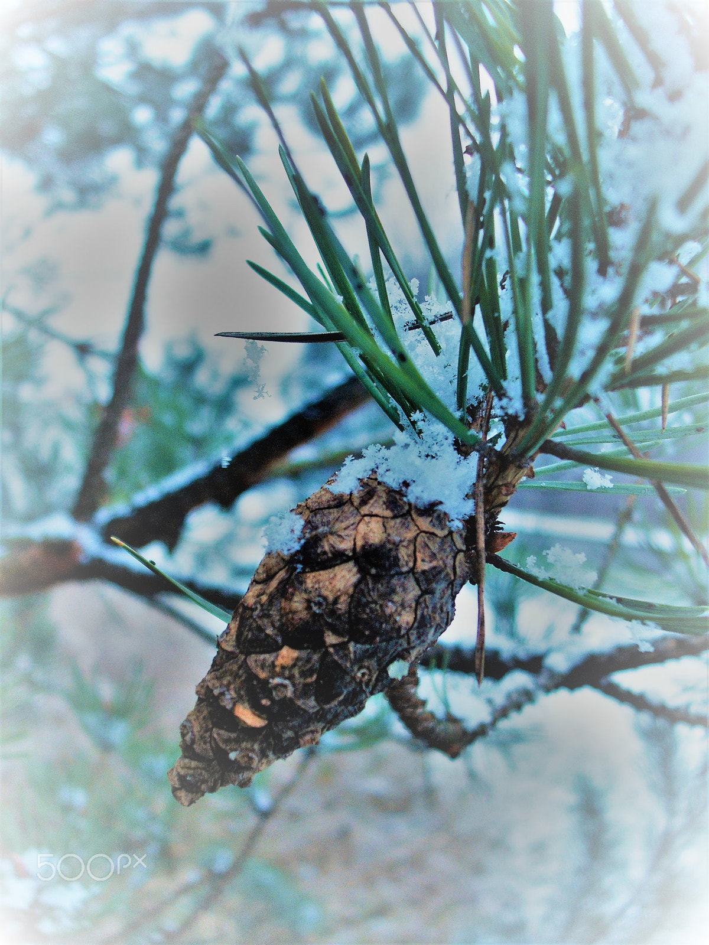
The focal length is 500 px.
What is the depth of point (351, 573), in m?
0.052
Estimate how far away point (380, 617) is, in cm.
5.1
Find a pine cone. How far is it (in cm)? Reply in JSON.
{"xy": [321, 632], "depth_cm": 5.1}
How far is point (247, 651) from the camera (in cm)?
5.3
